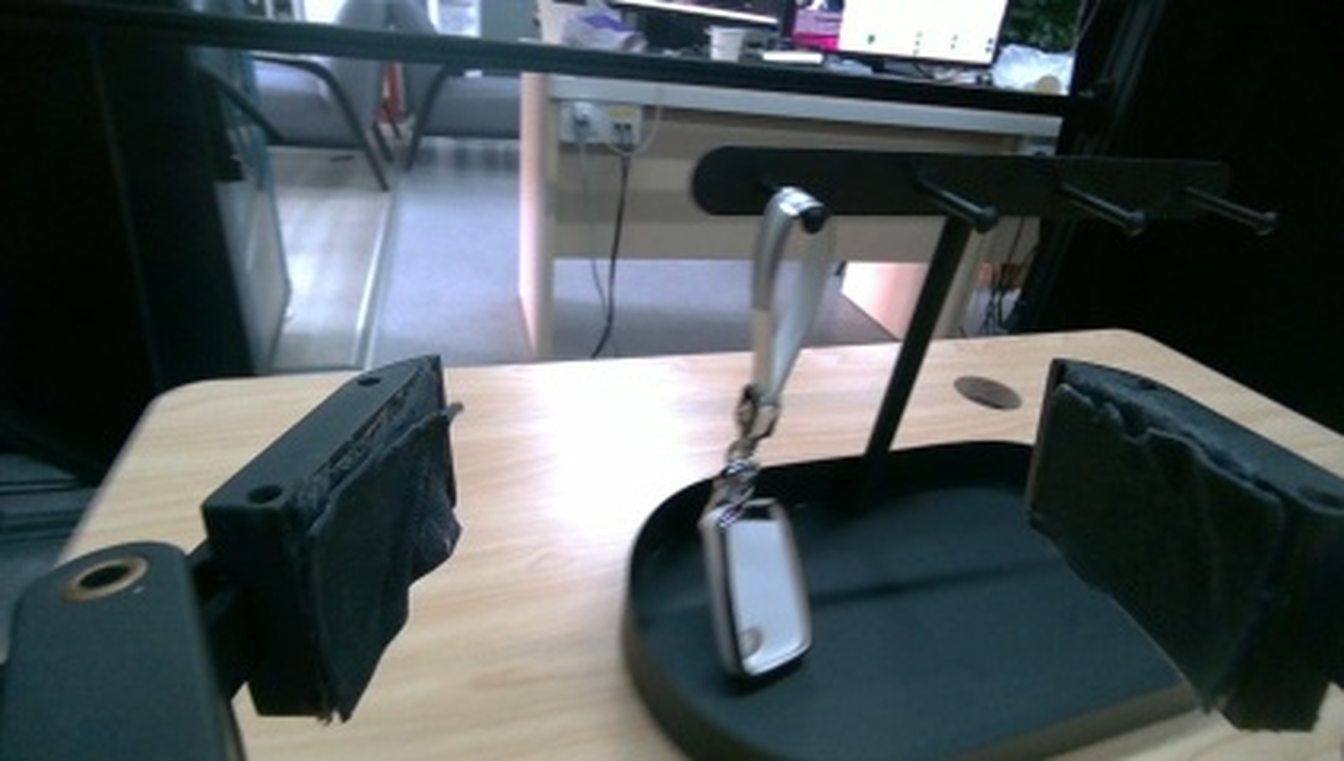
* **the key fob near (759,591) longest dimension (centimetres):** 6.7
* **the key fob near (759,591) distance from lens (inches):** 10.7
